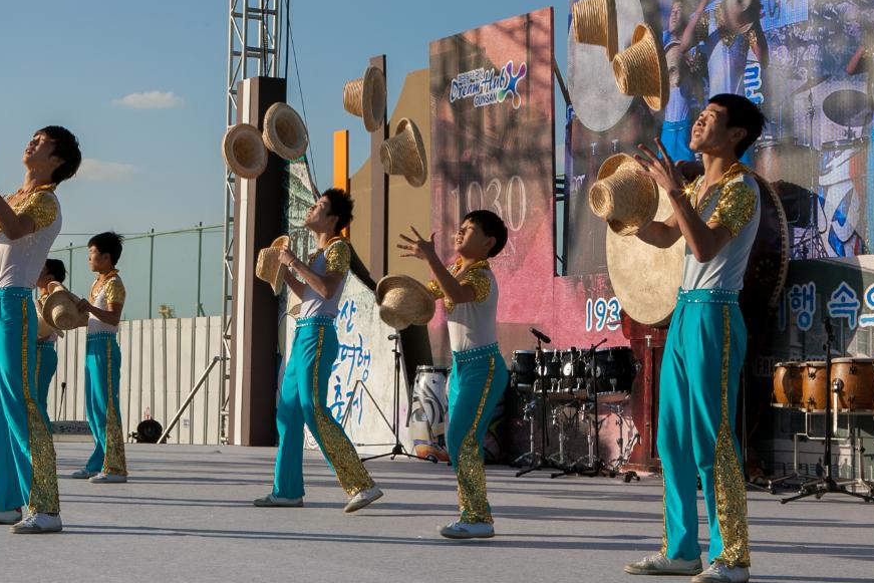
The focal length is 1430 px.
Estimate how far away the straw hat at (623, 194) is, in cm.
573.8
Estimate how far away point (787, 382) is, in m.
11.656
